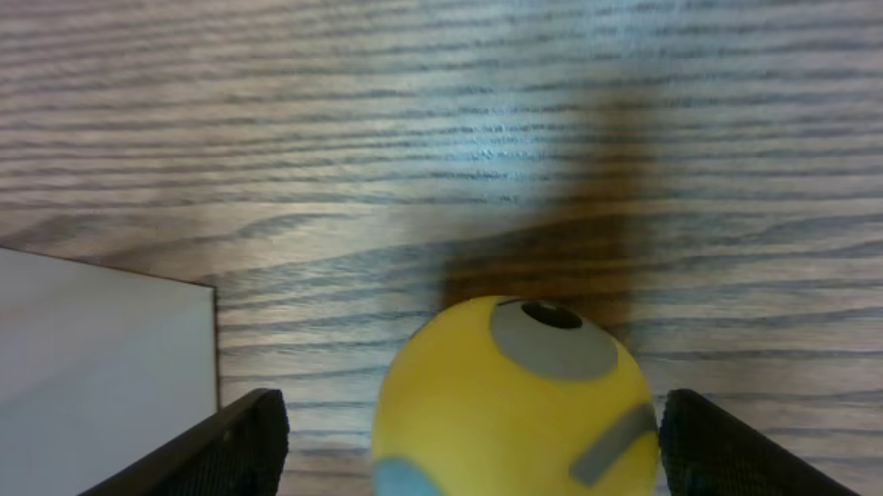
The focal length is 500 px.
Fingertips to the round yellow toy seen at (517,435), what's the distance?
19 mm
